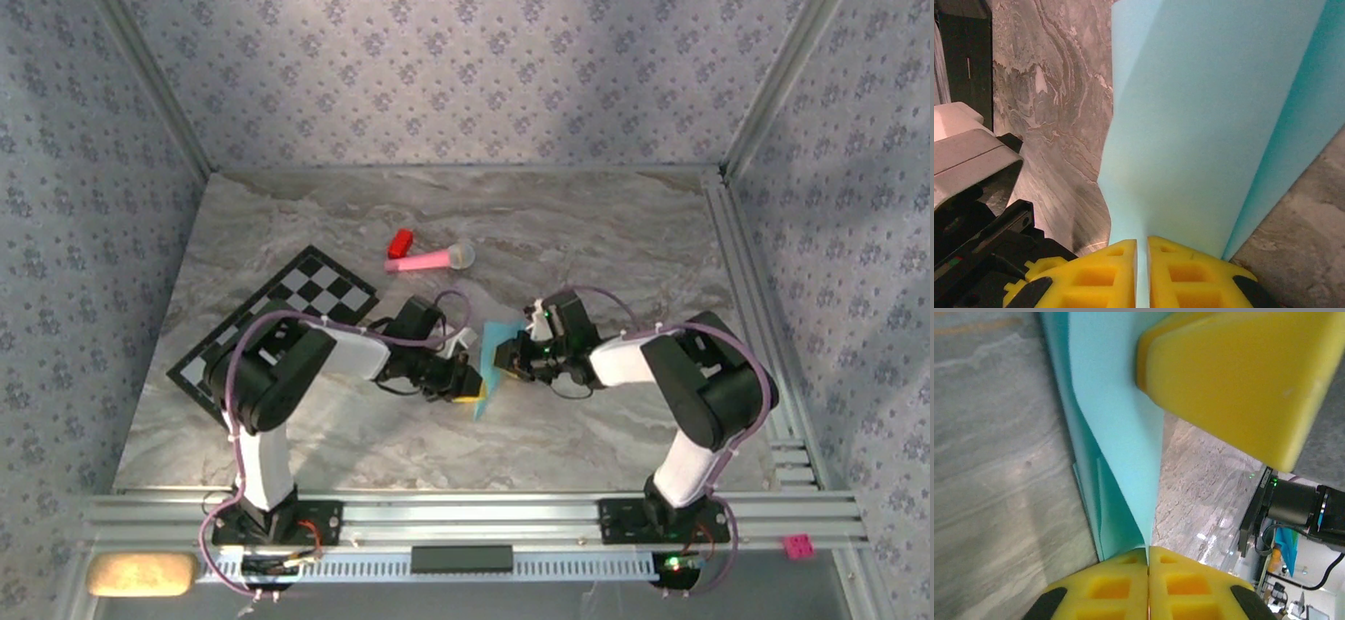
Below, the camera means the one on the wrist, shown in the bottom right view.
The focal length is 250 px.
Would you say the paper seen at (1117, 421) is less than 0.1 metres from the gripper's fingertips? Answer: Yep
